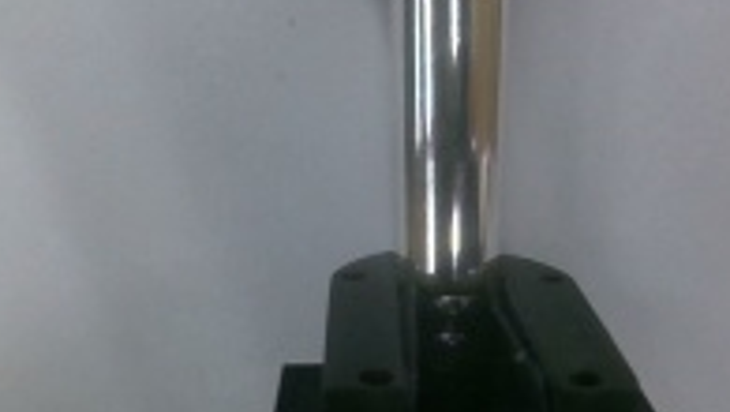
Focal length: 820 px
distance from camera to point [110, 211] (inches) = 5.0
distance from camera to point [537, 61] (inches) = 4.6
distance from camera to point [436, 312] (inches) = 3.5
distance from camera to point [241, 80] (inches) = 4.9
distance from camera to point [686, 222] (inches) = 4.5
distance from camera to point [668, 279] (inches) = 4.5
